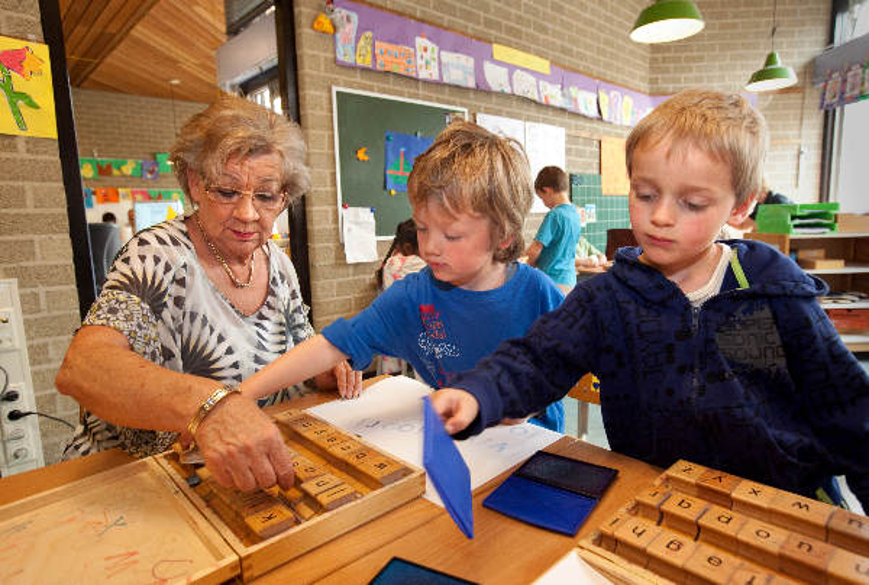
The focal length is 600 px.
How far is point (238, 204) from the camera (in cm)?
92.7
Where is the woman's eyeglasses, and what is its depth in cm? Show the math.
Location: (238, 194)
Endpoints: (206, 191), (283, 201)
Size in pixels = sqrt((283 - 206)^2 + (201 - 191)^2) = 78 px
True size: about 12.2 cm
Depth = focal length * true size / size in pixels = 600 * 12.2 / 78 = 93.8 cm
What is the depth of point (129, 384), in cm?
67.6
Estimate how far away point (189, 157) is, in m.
0.929
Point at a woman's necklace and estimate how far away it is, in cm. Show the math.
Location: (222, 259)
Endpoints: (193, 215), (249, 284)
Size in pixels = sqrt((249 - 193)^2 + (284 - 215)^2) = 89 px
True size: about 14.9 cm
Depth = focal length * true size / size in pixels = 600 * 14.9 / 89 = 100.4 cm
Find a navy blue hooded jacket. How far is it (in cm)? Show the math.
Location: (698, 371)
Endpoints: (461, 374), (866, 397)
Size in pixels = sqrt((866 - 461)^2 + (397 - 374)^2) = 406 px
True size: about 46.2 cm
Depth = focal length * true size / size in pixels = 600 * 46.2 / 406 = 68.3 cm
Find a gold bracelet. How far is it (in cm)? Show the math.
Location: (209, 407)
Endpoints: (187, 430), (229, 387)
Size in pixels = sqrt((229 - 187)^2 + (430 - 387)^2) = 60 px
True size: about 6.3 cm
Depth = focal length * true size / size in pixels = 600 * 6.3 / 60 = 63.0 cm
